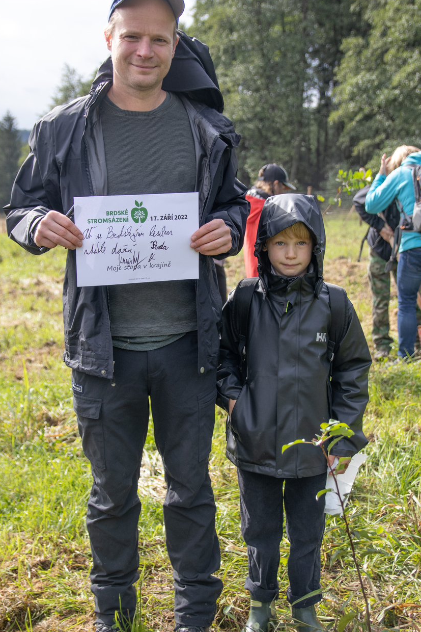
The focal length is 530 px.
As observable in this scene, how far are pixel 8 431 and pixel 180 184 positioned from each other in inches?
109

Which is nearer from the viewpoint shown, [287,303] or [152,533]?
[287,303]

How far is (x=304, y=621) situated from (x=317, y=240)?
1.50 m

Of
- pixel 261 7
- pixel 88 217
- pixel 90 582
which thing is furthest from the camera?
pixel 261 7

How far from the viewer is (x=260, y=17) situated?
104 ft

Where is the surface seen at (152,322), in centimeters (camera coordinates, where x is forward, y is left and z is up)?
(196, 21, -2)

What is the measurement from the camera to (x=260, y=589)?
2128mm

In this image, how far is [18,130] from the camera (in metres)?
66.7

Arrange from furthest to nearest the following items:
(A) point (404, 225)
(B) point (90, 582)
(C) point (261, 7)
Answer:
(C) point (261, 7) > (A) point (404, 225) > (B) point (90, 582)

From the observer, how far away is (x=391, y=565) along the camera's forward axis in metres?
2.47

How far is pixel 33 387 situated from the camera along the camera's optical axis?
4.79 meters

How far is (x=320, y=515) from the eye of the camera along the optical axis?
81.9 inches

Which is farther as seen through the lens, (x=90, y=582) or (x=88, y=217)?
(x=90, y=582)

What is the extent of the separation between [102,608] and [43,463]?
5.03ft

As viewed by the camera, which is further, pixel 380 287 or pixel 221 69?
pixel 221 69

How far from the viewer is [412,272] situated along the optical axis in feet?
15.6

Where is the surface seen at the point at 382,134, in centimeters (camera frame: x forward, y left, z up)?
(2484, -809, 857)

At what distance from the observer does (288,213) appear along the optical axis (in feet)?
6.64

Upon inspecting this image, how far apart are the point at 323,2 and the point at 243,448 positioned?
123ft

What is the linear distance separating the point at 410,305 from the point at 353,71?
2393 cm

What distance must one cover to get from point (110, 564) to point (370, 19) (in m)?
28.8

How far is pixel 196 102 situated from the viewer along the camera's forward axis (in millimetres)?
2136

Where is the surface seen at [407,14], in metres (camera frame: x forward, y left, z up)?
(20.99, -7.87, 12.03)
